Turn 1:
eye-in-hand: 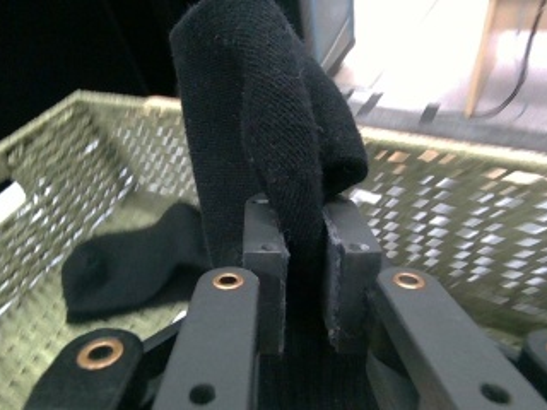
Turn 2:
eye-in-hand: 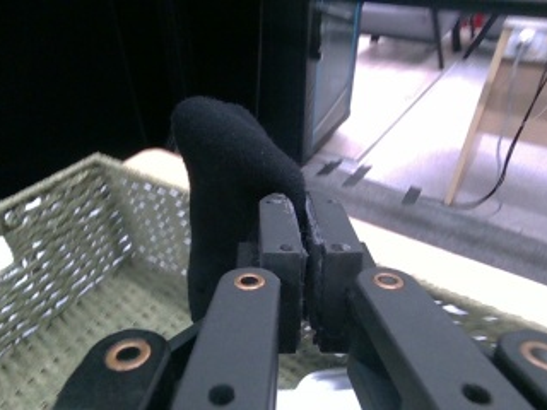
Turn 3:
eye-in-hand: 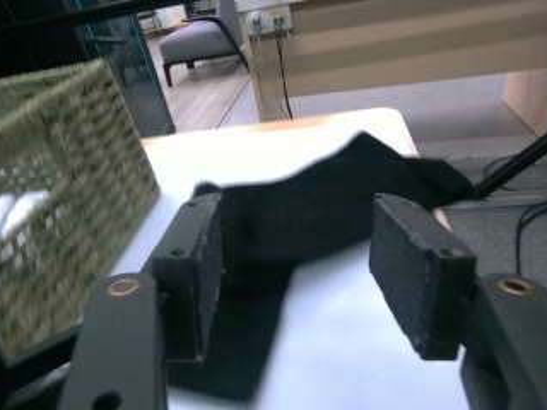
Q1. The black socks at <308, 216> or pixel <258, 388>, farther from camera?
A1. Probably the black socks at <308, 216>.

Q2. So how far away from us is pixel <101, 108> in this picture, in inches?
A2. I'd estimate 10.3 inches.

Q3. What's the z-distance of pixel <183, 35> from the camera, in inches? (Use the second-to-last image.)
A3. 50.3 inches or so.

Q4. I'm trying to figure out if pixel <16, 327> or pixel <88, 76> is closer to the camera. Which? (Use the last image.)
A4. Pixel <16, 327> is closer.

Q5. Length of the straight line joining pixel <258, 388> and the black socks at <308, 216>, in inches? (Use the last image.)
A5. Close to 4.3 inches.

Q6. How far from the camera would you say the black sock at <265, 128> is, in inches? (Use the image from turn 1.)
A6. The camera is 3.4 inches from the black sock at <265, 128>.

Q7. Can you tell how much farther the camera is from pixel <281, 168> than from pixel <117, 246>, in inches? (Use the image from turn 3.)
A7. 2.5 inches, approximately.

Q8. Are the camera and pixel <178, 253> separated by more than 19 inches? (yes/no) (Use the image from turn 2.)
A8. No

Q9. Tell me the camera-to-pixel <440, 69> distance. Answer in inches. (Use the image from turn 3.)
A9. Its depth is about 53.9 inches.

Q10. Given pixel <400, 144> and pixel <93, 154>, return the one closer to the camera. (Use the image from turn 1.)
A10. Pixel <400, 144> is in front.

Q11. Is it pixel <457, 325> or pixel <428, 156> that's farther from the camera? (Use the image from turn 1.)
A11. Pixel <428, 156> is further.

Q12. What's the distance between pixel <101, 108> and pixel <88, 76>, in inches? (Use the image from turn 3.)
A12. Best guess: 0.9 inches.

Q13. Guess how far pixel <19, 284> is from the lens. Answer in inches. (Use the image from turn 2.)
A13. It's roughly 10.5 inches from the lens.

